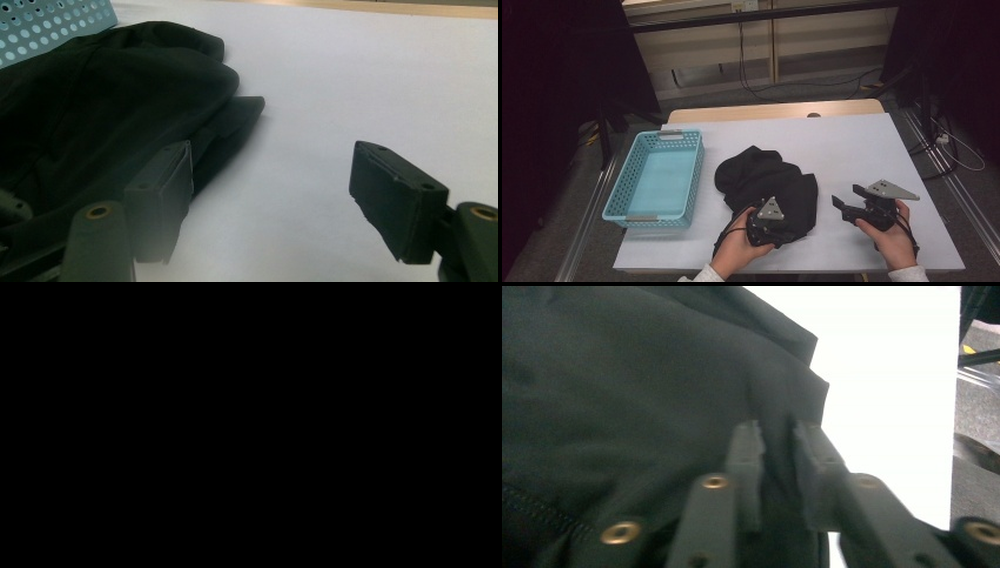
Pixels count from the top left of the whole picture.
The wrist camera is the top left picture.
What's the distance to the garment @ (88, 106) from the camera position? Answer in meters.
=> It's 0.211 meters away.
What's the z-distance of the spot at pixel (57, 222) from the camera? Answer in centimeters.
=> Maybe 14.1 centimeters.
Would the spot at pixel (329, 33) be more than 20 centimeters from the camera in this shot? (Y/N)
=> Y.
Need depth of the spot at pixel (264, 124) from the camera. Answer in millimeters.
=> Looks like 212 millimeters.
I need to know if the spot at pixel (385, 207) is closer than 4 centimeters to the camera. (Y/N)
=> N.
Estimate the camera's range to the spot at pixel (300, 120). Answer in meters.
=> Depth: 0.211 meters.
